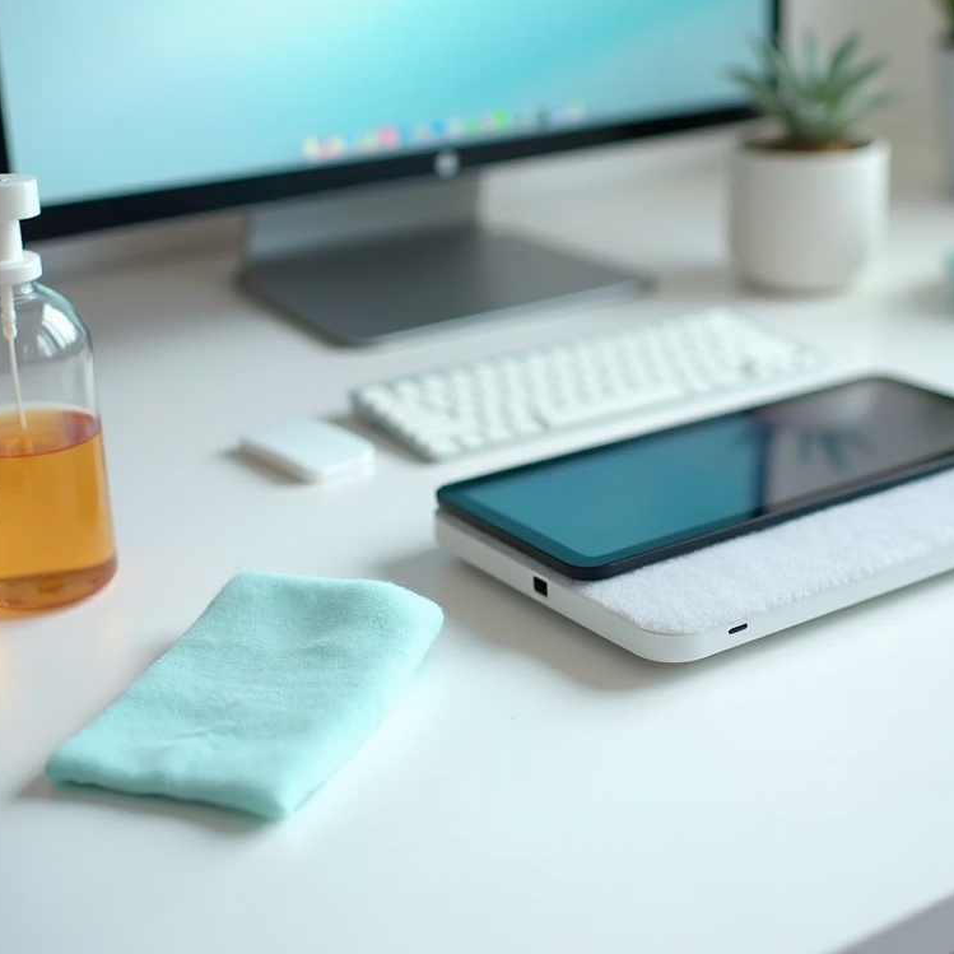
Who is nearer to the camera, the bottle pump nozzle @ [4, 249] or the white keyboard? The bottle pump nozzle
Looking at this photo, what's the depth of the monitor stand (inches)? 52.6 inches
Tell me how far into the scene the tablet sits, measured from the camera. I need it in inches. 40.2 inches
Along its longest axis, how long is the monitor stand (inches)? 8.8 inches
